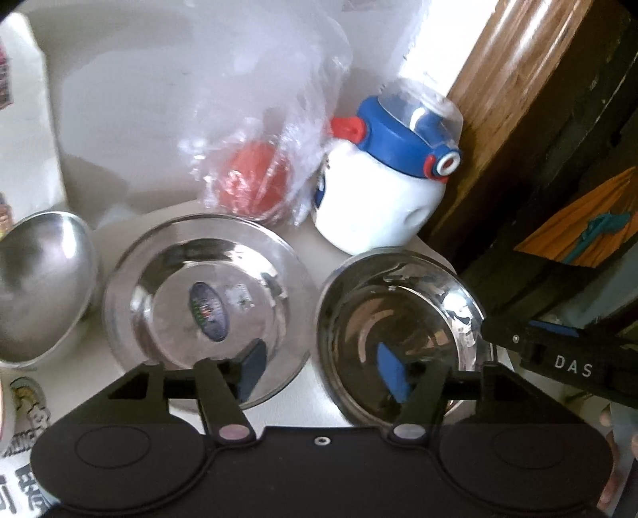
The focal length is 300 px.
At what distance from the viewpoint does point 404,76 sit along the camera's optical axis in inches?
10.87

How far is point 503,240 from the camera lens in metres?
0.498

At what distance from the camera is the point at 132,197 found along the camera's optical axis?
8.92 inches

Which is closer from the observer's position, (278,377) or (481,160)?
(278,377)

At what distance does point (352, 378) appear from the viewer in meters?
0.207

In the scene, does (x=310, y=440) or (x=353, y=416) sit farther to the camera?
(x=353, y=416)

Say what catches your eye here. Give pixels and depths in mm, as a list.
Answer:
- steel bowl (403, 339): 238 mm

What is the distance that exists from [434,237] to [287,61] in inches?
10.09

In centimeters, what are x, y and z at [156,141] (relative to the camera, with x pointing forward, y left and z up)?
(20.0, 13.6, 11.0)

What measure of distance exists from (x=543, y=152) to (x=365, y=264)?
362 mm

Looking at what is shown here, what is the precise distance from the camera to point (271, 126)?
0.705 feet

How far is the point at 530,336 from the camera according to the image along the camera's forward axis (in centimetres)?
13.5

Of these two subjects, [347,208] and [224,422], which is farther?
[347,208]

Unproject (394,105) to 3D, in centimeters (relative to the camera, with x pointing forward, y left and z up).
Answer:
(19.4, -5.5, 12.7)

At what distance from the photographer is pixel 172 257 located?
21.8 cm

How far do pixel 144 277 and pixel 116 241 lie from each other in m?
0.062

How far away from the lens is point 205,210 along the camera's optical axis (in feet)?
0.875

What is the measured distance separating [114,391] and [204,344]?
0.447 ft
